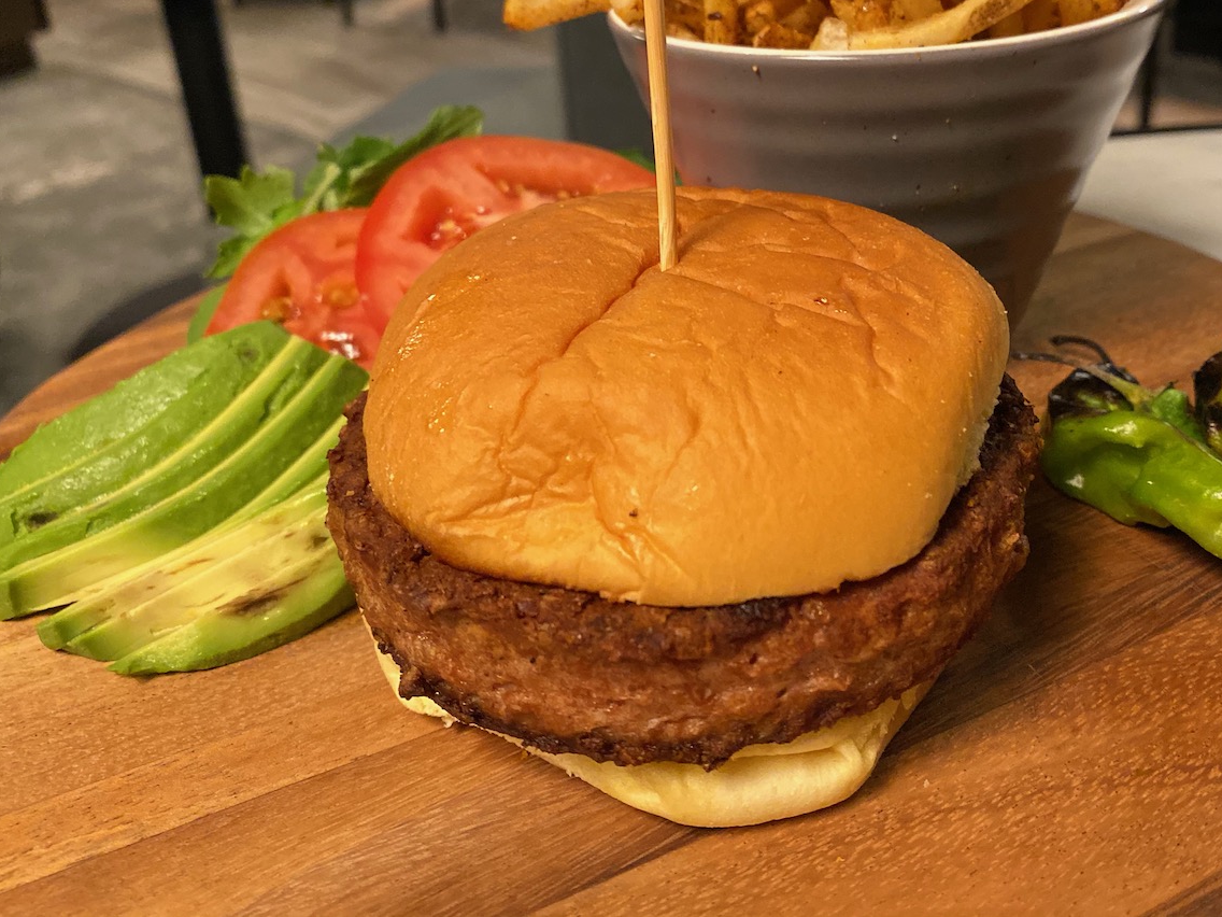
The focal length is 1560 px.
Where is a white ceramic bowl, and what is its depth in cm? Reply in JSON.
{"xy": [918, 125], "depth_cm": 32.8}
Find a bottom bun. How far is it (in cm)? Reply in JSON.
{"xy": [739, 775], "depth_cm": 25.4}
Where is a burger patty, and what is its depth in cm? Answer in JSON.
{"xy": [671, 648], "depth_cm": 24.0}
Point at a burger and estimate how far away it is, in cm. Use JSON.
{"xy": [687, 494], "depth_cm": 24.1}
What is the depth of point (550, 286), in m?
0.272
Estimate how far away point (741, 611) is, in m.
0.242
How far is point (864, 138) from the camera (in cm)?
33.1
